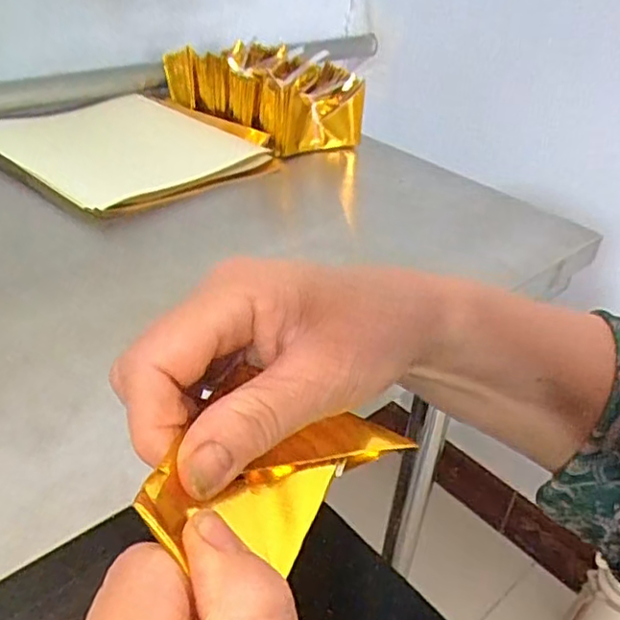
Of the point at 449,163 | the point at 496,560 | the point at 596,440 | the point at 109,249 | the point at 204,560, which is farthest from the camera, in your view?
the point at 449,163

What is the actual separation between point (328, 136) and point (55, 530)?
0.510m

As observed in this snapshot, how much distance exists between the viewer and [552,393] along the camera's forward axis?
0.284m

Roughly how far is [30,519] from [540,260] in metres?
0.440

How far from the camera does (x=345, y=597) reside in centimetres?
46.7

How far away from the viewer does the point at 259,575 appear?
0.506ft

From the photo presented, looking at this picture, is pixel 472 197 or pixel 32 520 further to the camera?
pixel 472 197

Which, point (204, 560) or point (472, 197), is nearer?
point (204, 560)

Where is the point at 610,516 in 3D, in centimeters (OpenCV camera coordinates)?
(15.2, 10.5, 31.8)

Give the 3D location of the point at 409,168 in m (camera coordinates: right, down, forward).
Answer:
(0.106, -0.152, 0.672)

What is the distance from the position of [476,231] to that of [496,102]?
0.494 metres

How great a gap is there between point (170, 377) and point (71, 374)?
0.226 m

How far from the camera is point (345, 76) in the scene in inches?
27.05

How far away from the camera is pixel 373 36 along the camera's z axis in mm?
981

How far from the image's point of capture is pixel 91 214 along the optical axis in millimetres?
549

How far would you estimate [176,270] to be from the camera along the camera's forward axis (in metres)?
0.497

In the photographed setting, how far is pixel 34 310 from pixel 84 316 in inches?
1.66

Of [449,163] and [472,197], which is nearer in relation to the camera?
[472,197]

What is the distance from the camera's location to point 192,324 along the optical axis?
199mm

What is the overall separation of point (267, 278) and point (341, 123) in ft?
1.698

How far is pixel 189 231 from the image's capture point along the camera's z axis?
53.4 centimetres

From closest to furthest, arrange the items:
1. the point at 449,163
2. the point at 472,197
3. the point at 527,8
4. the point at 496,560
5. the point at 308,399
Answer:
the point at 308,399, the point at 472,197, the point at 527,8, the point at 496,560, the point at 449,163

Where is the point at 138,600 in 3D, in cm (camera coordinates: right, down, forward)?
(-3.9, 6.6, 14.3)
